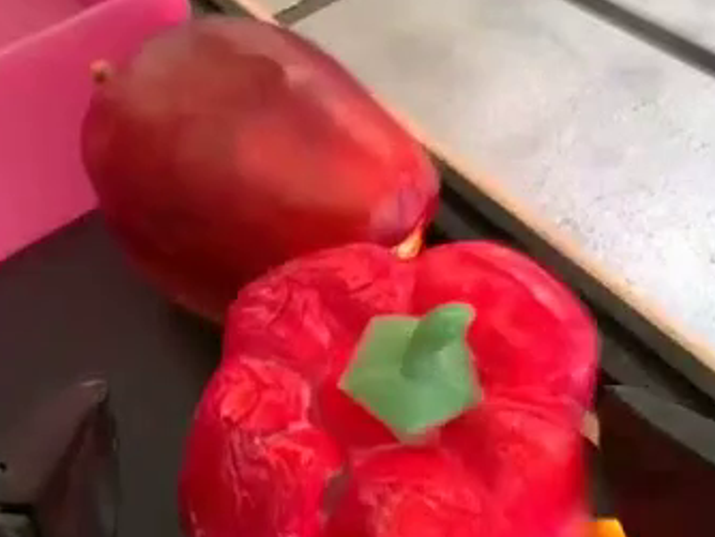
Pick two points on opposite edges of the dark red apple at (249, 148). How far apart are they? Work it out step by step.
Physical size: about 7.5 cm
Edge pixels: (101, 211), (374, 97)
Size in pixels = sqrt((374 - 101)^2 + (211 - 97)^2) = 296 px
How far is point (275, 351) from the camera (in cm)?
11.7
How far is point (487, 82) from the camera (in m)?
1.50
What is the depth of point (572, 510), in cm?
9.8
